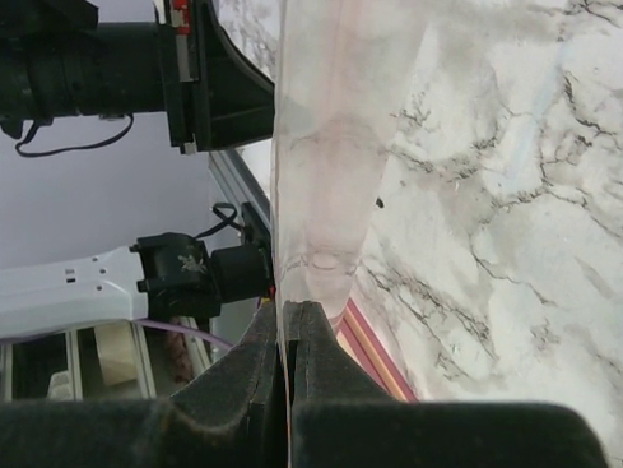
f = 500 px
**Is the point at (250,282) in front of the point at (410,355), as seen from the camera? (Y/N)**
N

**Please report the distance between the lens and the point at (428,40). Measure in m. Round it.**
Depth: 0.27 m.

**The point at (456,177) is how far from the camera? Measure in m. Round it.**
0.26 m or so.

**i need the depth for the point at (498,231)
Measure in m. Round it.**
I'd say 0.24 m.

**How far off is the point at (182,371) from the point at (498,231)? Measure in m. Round it.**
Best guess: 2.74 m.

**Any idea how far the point at (456,177) is from the point at (82,31)? Measure in m. Round it.**
~0.23 m

**Can you tell if the point at (82,31) is closer to the camera than the point at (182,371)? (Y/N)**
Y

